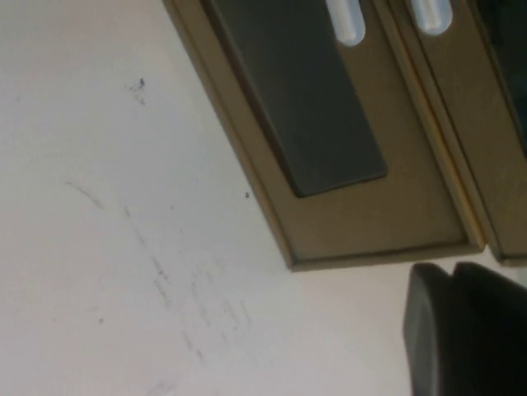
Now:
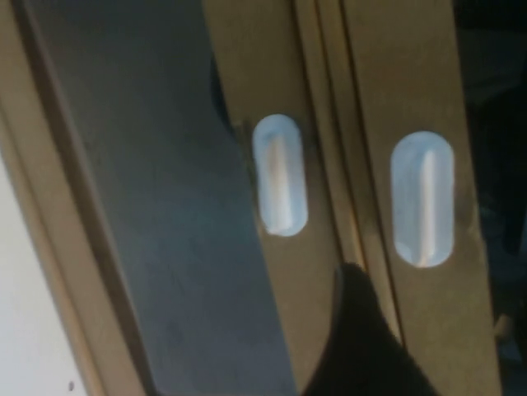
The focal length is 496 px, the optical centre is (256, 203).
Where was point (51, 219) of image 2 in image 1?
[215, 93]
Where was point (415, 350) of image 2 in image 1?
on the gripper
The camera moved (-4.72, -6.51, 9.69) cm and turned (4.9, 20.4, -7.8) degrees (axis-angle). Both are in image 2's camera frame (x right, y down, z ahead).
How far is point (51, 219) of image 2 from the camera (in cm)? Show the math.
In image 1: (215, 93)
Lens distortion: small
Corrected for the turn = (215, 93) rotated by (-4.9, -20.4, 7.8) degrees = (41, 111)
Parallax in y = 111 - 219 = -108 px
Pixels from centre = 111 - 203 = -92 px
Depth = (focal length * move down - pixels from centre * move ahead) / parallax = (496 * (-6.51) - (-92) * 9.69) / (-108) = (-3228.96 - (-891.48)) / (-108) = -2337.48 / (-108) = 21.6 cm
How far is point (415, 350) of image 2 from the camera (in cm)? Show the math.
In image 1: it moves with the camera, so can't triangulate
Estimated depth: about 6.2 cm
